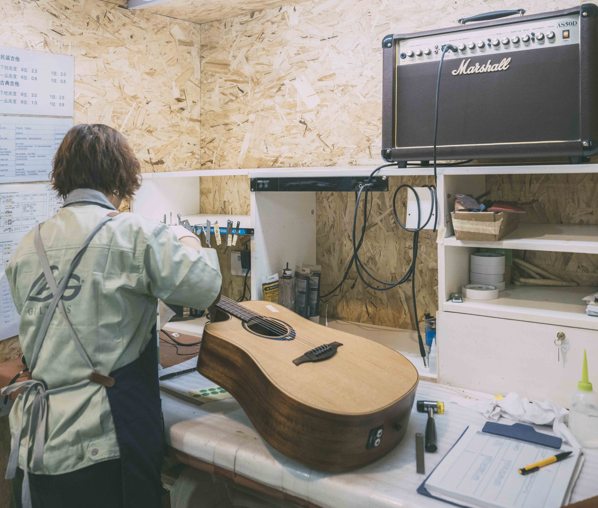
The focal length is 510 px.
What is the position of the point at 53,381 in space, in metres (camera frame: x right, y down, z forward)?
(-0.54, 0.28, 1.14)

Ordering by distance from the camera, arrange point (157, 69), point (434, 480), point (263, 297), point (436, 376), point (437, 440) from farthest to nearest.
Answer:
point (157, 69) > point (263, 297) > point (436, 376) > point (437, 440) > point (434, 480)

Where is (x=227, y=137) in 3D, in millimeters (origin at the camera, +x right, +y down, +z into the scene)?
(-336, -550, 2399)

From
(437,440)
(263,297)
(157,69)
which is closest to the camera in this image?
(437,440)

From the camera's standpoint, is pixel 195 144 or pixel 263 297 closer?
pixel 263 297

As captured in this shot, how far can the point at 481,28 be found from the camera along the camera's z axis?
4.43ft

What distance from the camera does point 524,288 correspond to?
1652mm

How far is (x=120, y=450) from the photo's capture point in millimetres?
1129

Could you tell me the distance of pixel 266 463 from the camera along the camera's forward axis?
1090 mm

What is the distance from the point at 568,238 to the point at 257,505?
1.10 metres

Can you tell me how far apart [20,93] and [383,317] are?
1.56m

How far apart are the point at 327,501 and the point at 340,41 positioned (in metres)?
1.68

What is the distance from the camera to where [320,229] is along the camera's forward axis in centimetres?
217

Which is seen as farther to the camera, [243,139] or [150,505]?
[243,139]

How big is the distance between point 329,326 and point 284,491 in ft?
3.43

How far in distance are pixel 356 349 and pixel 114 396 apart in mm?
585

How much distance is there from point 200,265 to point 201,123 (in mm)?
1487

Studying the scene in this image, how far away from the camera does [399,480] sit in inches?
40.0

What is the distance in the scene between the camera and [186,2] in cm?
206

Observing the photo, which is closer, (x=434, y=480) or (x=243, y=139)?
(x=434, y=480)

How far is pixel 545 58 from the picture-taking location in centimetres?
127

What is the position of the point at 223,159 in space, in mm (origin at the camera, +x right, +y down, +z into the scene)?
(-358, -450, 2425)

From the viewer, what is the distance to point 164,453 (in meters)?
1.26
